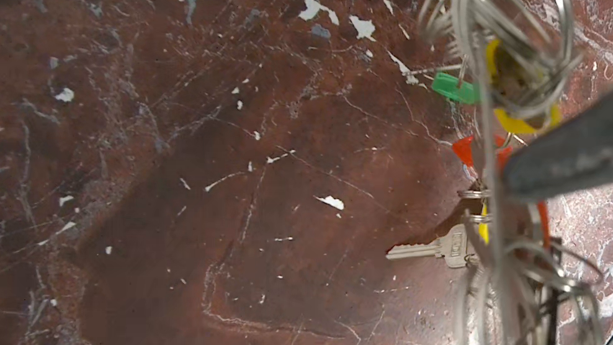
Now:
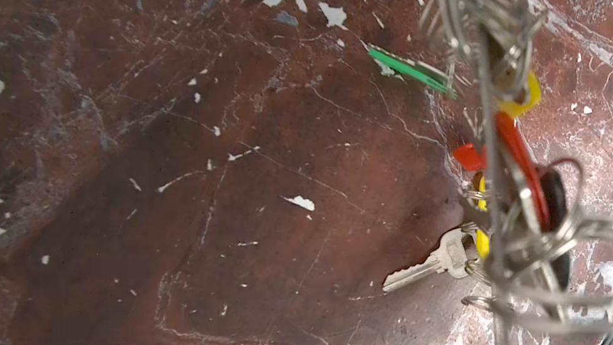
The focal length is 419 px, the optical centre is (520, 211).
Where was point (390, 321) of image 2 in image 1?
[411, 313]
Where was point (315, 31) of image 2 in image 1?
[346, 43]
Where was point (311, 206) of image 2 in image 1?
[341, 205]
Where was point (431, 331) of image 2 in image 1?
[449, 322]
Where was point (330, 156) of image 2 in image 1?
[358, 159]
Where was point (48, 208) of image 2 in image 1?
[111, 204]
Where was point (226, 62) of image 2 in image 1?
[265, 72]
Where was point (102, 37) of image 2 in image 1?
[157, 50]
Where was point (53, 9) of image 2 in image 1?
[114, 25]
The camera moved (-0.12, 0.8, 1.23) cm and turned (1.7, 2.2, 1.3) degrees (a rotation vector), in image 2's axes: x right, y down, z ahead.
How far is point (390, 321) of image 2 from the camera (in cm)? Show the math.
Same point in image 1: (411, 313)
Lens distortion: small, but non-square pixels can throw off triangulation
Depth: about 21.6 cm
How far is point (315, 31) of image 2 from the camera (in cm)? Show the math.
Same point in image 1: (346, 43)
Lens distortion: small, but non-square pixels can throw off triangulation
Depth: about 19.3 cm
